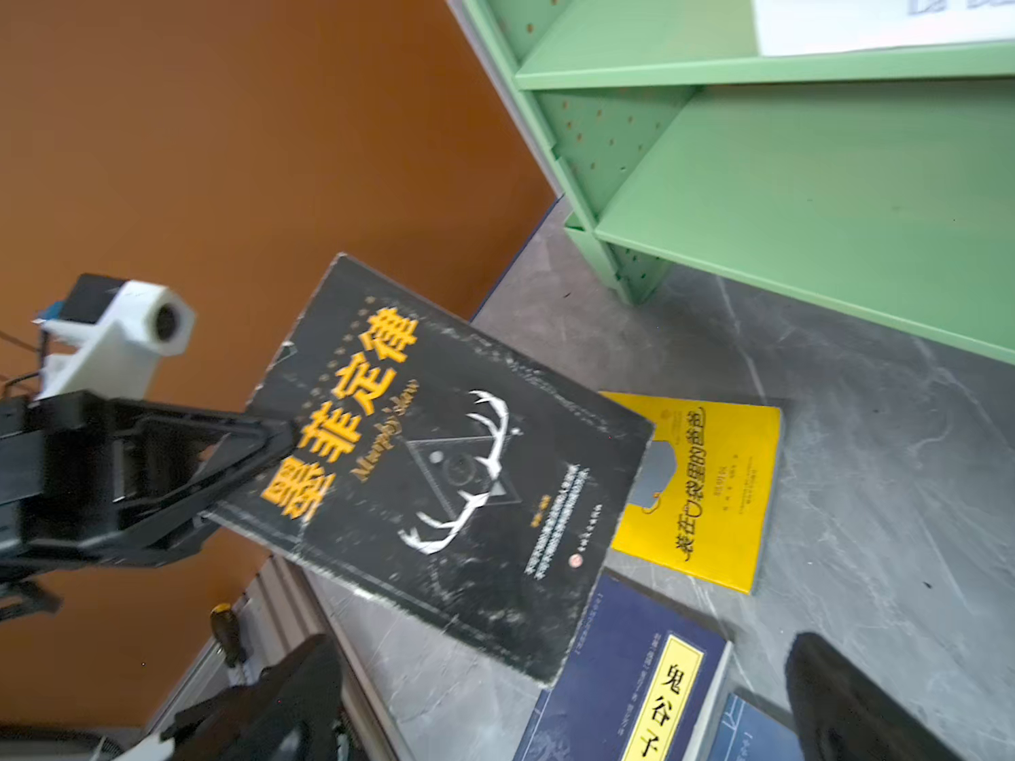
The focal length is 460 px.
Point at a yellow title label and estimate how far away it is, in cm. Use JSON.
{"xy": [646, 751], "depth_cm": 32.3}
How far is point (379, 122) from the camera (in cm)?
59.1
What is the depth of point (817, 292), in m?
0.309
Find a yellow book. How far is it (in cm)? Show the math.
Location: (700, 497)
Edges: (678, 570), (693, 400)
Size in the image = sqrt((693 - 678)**2 + (570 - 400)**2) = 171 px
True size ~ 14.4 cm
Distance = focal length * true size / size in the image = 460 * 14.4 / 171 = 38.7 cm
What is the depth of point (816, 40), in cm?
18.7
